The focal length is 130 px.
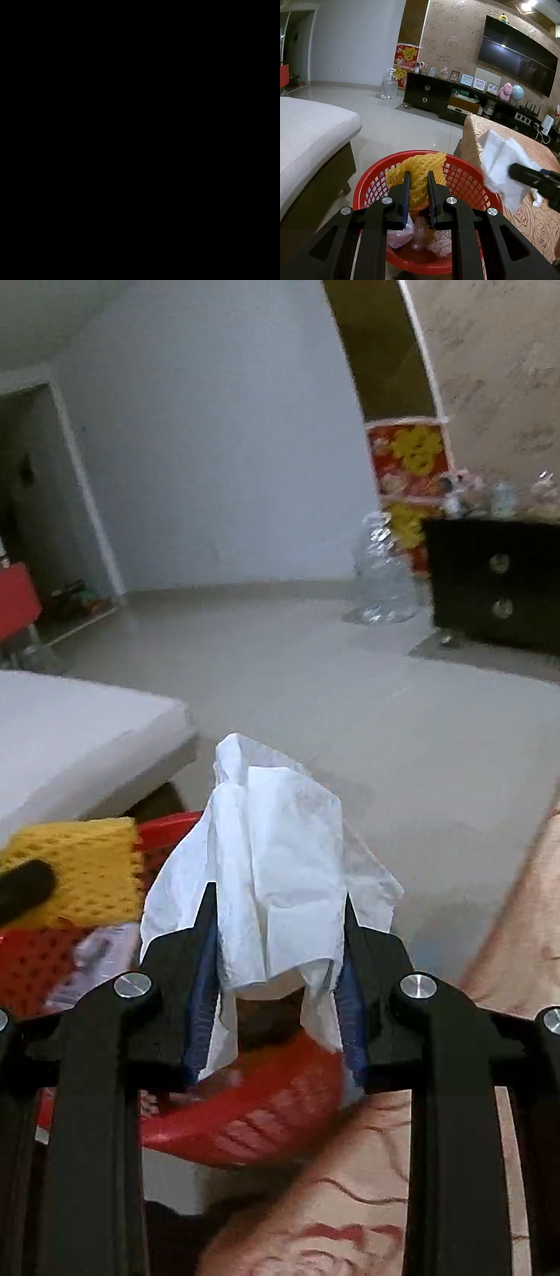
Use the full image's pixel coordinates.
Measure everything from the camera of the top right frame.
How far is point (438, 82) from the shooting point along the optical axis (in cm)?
131.2

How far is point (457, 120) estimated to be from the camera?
148.1cm

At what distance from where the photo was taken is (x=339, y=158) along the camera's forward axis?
38.5cm

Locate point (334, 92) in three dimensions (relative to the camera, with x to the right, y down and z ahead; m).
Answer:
(-1.419, -0.807, 1.790)

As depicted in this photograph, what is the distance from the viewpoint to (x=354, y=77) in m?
1.961

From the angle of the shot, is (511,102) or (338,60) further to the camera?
(338,60)

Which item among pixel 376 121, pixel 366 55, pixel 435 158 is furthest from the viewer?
pixel 366 55

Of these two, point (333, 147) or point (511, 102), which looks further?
point (511, 102)

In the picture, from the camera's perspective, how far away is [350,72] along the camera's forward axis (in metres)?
1.919

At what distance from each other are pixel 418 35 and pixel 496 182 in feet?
6.361

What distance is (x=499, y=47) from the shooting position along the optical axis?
1.116m

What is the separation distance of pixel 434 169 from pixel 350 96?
1997 mm

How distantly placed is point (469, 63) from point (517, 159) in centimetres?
177.2

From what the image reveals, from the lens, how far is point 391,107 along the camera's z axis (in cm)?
155.5

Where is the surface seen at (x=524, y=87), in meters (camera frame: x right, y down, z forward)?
(1.465, -0.750, 1.341)

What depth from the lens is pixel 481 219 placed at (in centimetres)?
6.3

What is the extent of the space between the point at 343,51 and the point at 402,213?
2.710 meters
